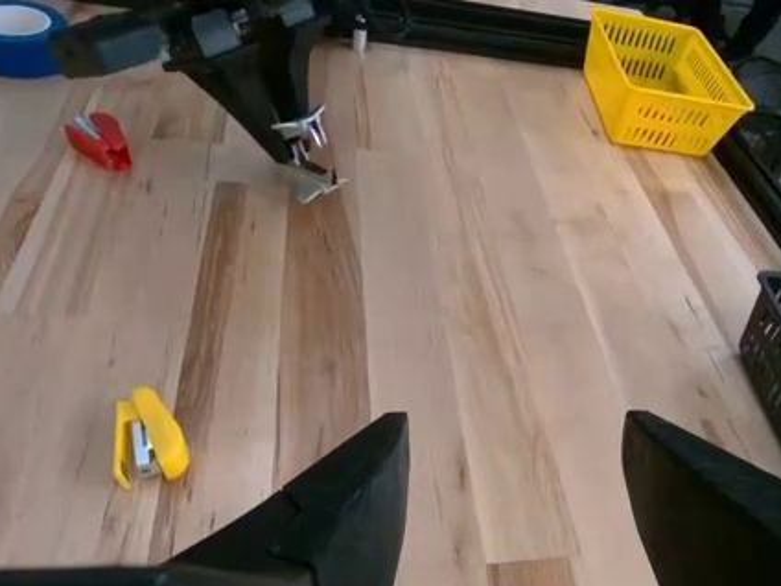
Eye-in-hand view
Depth-wise, along the approach, the yellow stapler lies in front of the fingers by 11.2 cm.
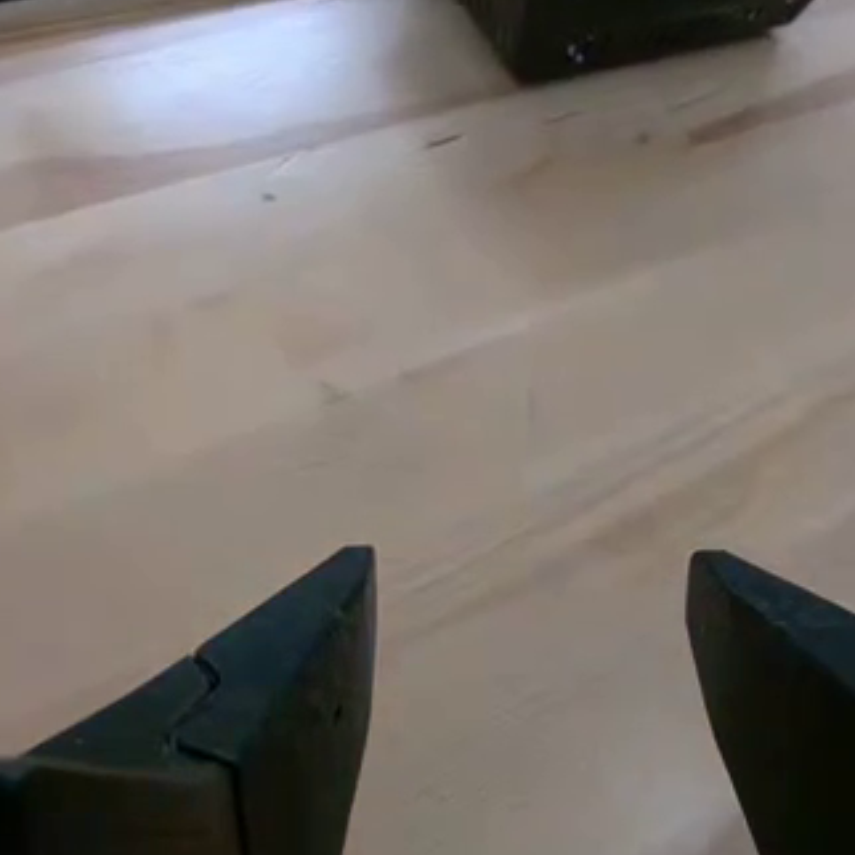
Depth-wise, along the approach, the black basket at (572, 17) lies in front of the fingers by 21.2 cm.
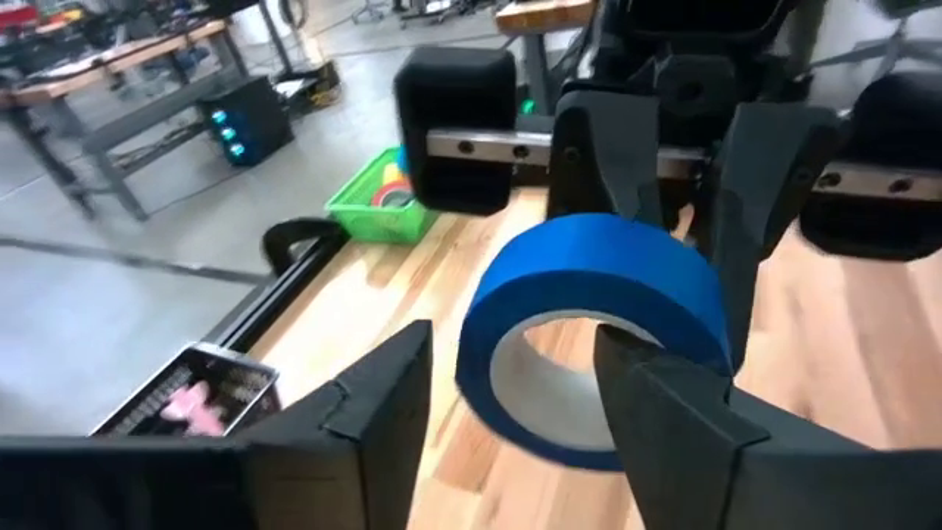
Depth-wise, along the approach, the black basket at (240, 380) lies in front of the fingers by 23.1 cm.
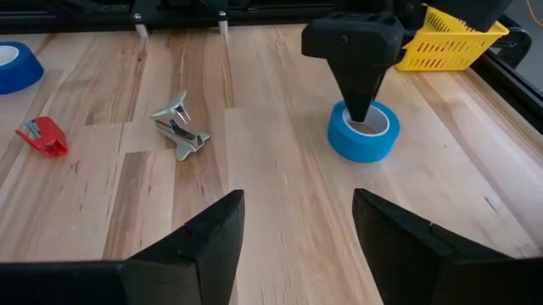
Depth-wise, along the approach, the red stapler lies in front of the fingers by 11.6 cm.
